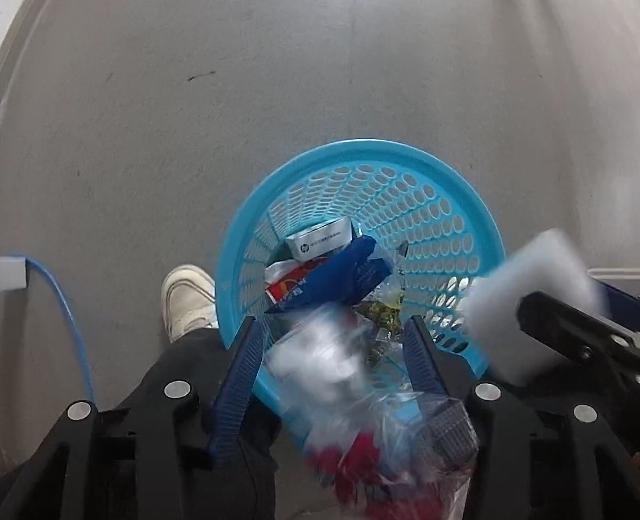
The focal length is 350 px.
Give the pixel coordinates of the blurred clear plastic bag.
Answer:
[361,404]

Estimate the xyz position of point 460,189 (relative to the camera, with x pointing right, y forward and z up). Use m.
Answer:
(0.136, 0.311, 0.068)

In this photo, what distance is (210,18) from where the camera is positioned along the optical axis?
0.492m

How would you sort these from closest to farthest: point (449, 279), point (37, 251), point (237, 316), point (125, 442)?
point (125, 442) < point (237, 316) < point (449, 279) < point (37, 251)

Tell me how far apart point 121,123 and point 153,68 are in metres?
0.112

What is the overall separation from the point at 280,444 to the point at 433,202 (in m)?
0.441

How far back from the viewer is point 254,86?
507 millimetres

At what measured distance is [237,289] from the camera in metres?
0.276

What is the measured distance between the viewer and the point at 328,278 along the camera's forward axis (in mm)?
373

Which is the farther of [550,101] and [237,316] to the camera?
[550,101]

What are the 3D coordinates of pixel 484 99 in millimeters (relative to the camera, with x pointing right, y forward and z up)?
(321, 570, 311)

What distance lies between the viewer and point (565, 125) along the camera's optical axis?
0.608 m

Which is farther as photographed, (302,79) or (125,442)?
(302,79)

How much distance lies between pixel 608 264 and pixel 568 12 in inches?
30.09

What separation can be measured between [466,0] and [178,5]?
0.624m

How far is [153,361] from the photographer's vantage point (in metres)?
0.484

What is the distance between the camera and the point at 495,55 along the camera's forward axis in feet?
1.896

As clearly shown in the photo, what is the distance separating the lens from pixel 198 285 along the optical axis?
1.478ft
